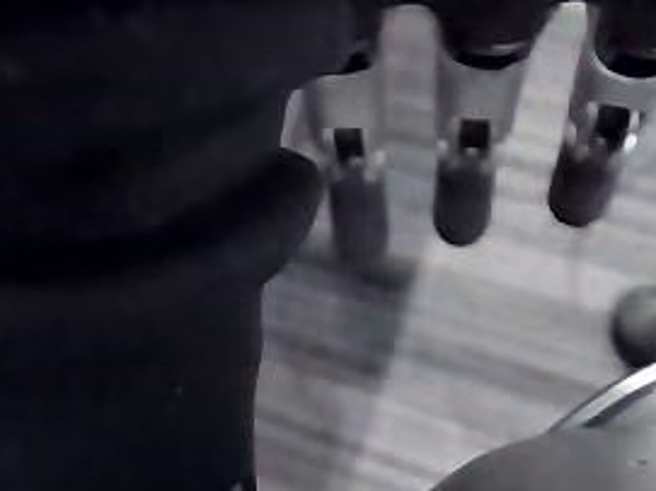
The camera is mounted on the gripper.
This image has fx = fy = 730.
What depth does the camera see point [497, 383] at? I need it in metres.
0.597 m
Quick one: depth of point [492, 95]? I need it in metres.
0.142 m
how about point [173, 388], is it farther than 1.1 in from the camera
yes
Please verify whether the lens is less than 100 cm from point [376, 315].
yes
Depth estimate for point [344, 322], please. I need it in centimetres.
67.0 cm
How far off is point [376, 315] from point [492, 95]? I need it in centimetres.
52.4 cm
